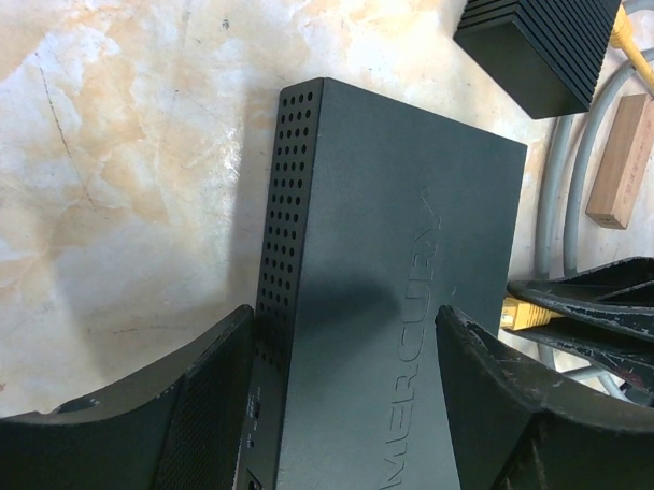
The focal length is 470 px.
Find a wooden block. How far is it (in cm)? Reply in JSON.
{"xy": [633, 134], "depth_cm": 26.1}
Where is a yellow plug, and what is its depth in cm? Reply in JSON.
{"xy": [525, 316], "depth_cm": 21.6}
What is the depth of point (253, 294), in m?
0.153
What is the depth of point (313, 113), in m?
0.130
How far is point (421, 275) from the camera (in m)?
0.160
